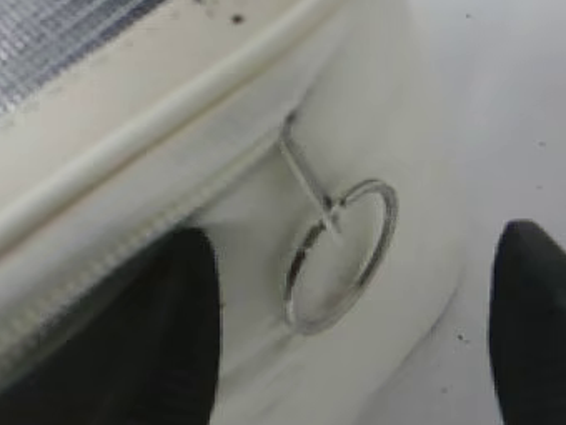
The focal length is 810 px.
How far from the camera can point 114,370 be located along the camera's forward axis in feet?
0.282

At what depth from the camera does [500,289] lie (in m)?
0.110

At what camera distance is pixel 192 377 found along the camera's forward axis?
0.109 meters

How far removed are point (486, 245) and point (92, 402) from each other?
0.185 metres

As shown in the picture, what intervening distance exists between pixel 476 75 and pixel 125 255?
0.644 ft

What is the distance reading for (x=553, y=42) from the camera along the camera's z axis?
27.4cm

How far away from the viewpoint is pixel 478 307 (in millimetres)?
236

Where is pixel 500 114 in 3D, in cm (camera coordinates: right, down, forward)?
(7.3, -3.3, 26.7)

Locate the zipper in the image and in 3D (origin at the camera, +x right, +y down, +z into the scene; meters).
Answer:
[82, 280], at (-0.024, 0.008, 0.105)

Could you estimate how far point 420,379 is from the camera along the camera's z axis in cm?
23.1

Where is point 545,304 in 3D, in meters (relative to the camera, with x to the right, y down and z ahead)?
(0.030, 0.011, 0.094)

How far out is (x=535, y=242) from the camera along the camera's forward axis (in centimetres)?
10.7

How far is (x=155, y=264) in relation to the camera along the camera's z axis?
0.352ft
